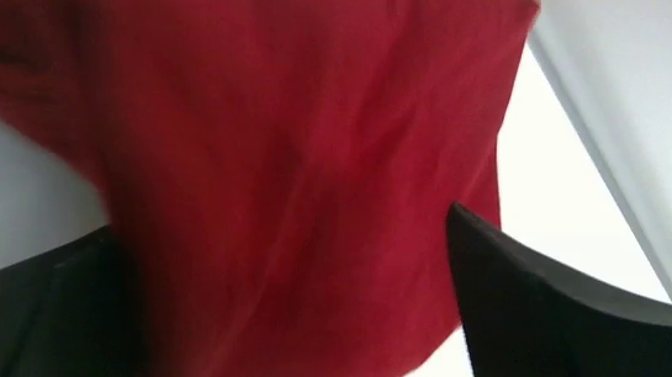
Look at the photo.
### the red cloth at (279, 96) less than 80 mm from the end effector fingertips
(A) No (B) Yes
B

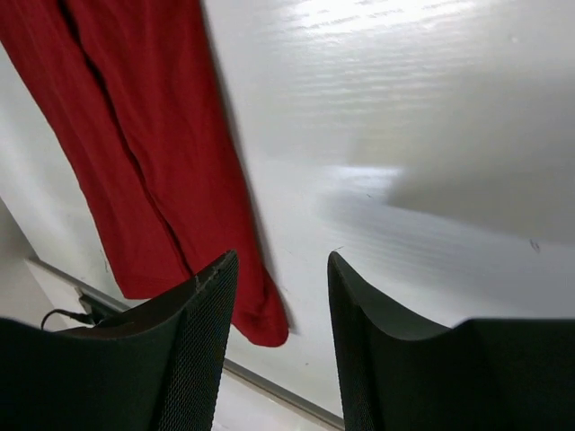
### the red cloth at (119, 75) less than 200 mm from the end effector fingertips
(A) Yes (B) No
A

